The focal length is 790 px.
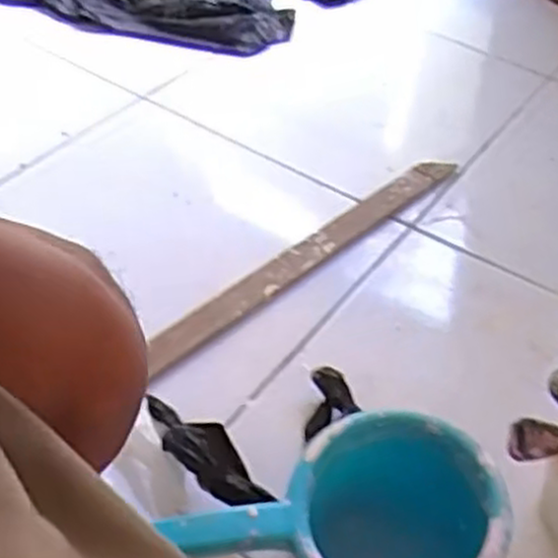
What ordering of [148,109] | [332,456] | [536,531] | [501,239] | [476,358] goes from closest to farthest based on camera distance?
[332,456] < [536,531] < [476,358] < [501,239] < [148,109]

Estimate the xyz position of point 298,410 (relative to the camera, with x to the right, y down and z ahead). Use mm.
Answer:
(18, 118, 711)

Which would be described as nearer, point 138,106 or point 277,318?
point 277,318

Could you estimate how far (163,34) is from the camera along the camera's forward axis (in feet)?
3.80

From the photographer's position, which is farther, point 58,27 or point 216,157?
point 58,27

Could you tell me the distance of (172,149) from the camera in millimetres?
934

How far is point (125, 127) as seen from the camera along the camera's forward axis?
0.97m

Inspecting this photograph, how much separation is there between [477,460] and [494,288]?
1.061ft

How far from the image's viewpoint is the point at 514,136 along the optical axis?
1021 millimetres

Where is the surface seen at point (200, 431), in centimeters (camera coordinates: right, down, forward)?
(-5.9, 11.9, 63.1)

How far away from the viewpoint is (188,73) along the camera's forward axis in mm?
1149

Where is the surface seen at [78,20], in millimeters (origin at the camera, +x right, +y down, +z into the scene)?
(-287, -376, 1190)

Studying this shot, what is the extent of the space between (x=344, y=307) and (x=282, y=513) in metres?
0.32

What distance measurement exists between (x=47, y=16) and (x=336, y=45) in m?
0.43

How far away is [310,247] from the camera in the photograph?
0.85 meters

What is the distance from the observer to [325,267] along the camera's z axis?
2.754 ft

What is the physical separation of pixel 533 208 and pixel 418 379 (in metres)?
0.29

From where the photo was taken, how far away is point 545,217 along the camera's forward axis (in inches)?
35.78

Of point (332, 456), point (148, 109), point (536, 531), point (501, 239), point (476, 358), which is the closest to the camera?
point (332, 456)

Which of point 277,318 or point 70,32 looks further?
point 70,32

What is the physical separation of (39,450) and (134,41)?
3.220ft

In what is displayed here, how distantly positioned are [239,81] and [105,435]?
0.92 m

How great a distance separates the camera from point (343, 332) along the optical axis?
77.8 cm
